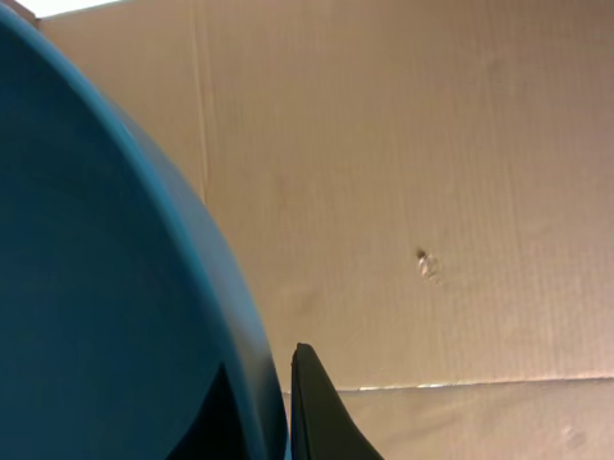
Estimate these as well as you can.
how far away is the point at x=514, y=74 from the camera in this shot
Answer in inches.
Around 13.8 inches.
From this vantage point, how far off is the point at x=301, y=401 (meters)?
Approximately 0.073 meters.
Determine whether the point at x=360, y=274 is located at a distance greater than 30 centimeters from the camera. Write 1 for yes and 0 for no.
1
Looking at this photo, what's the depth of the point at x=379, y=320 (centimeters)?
The depth is 36.6 centimeters.
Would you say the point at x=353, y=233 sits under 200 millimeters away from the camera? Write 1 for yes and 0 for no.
0
